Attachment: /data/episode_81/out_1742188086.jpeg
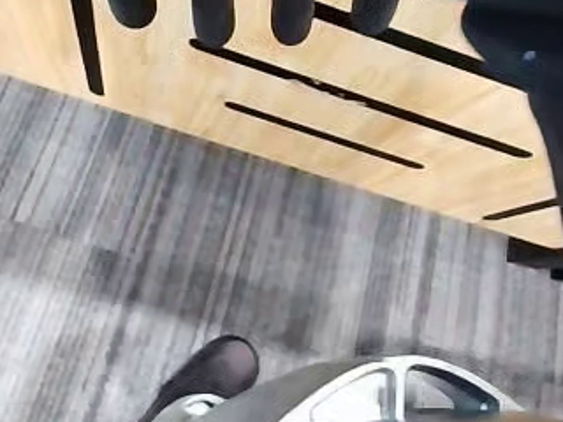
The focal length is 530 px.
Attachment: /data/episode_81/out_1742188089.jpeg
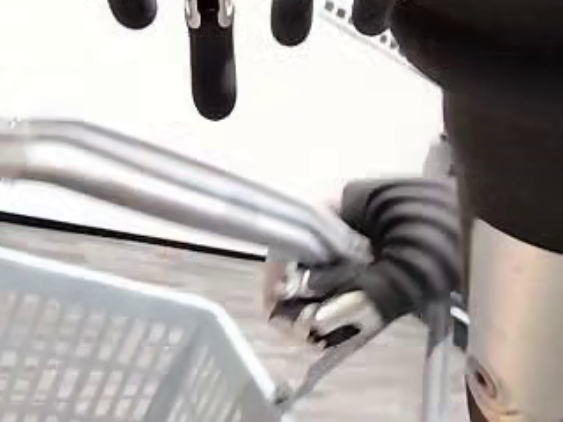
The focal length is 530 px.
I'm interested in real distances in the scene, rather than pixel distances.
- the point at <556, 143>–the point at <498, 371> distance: 4 in
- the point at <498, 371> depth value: 6 in
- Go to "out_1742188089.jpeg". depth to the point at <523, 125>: 3 in
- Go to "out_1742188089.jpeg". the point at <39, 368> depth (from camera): 14 in
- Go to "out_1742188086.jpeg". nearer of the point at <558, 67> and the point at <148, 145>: the point at <558, 67>
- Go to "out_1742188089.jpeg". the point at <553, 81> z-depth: 3 in
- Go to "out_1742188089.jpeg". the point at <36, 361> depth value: 14 in
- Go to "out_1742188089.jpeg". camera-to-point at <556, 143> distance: 3 in
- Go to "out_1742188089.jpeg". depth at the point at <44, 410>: 15 in
